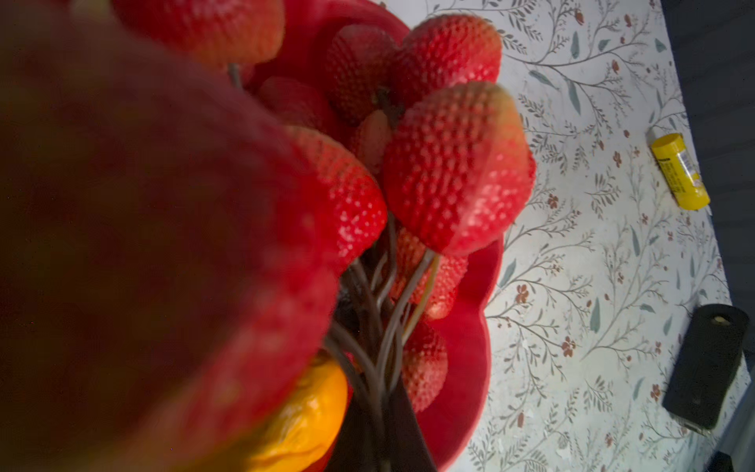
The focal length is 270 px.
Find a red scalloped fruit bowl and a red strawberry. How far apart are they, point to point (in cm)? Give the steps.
Red scalloped fruit bowl: at (315, 18), depth ≈ 11.7 cm
Red strawberry: at (449, 53), depth ≈ 8.9 cm
Offset in the image plane ≈ 6.1 cm
Depth offset = 11.7 − 8.9 = 2.8 cm
Distance = √(offset in the image plane² + depth offset²) = √(6.1² + 2.8²) = 6.7 cm
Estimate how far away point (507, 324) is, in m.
0.216
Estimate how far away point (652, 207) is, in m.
0.323
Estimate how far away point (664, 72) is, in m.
0.360
